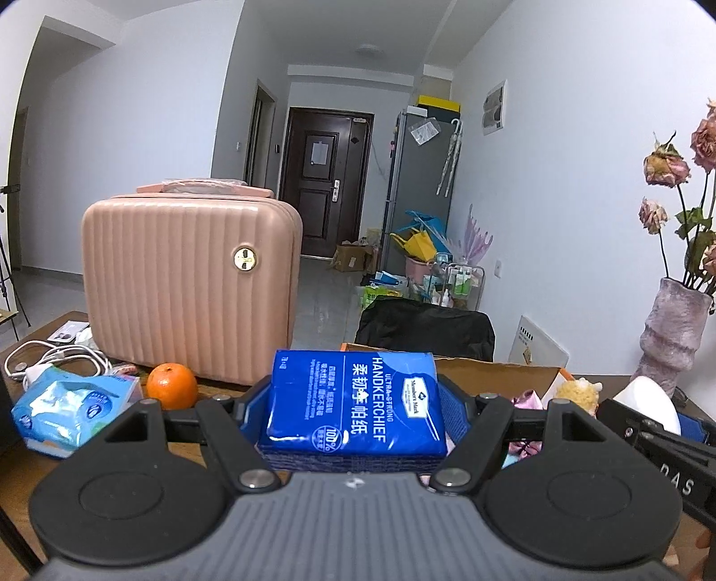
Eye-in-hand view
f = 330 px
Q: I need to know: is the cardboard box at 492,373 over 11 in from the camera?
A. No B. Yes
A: B
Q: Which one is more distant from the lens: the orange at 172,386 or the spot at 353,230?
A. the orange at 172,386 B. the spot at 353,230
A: B
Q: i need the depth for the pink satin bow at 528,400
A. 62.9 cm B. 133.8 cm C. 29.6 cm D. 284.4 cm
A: C
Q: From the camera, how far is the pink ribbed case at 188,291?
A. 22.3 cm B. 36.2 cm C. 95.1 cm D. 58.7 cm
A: B
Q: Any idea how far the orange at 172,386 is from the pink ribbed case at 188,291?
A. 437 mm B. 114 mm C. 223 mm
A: B
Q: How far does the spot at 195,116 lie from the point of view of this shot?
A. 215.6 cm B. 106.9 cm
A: A
